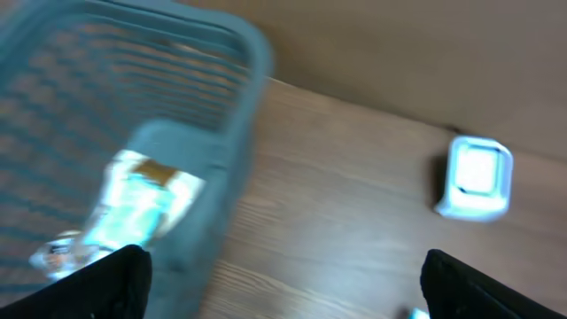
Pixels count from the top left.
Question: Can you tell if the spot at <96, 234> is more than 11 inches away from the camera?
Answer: yes

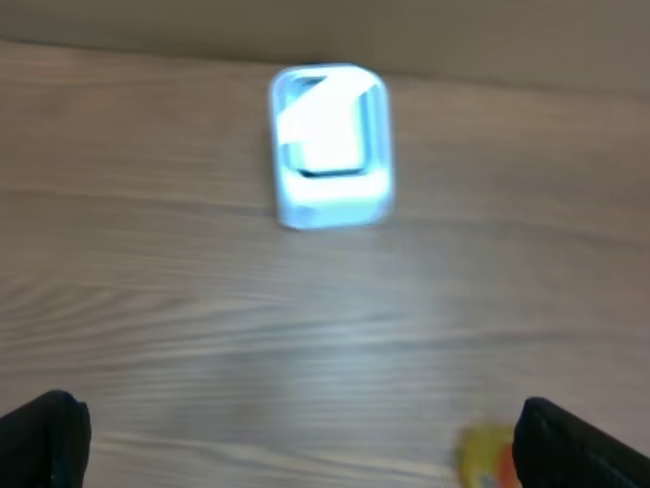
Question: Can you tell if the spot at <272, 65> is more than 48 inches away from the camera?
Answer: no

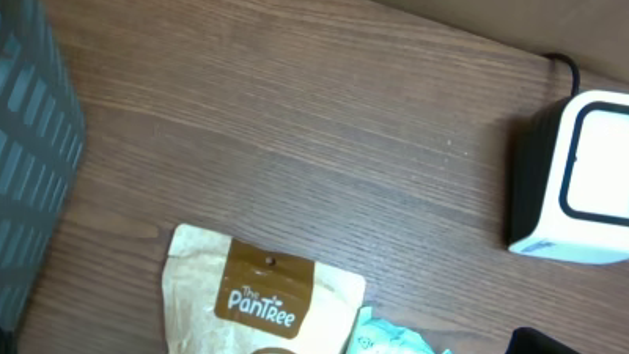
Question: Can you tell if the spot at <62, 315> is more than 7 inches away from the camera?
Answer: yes

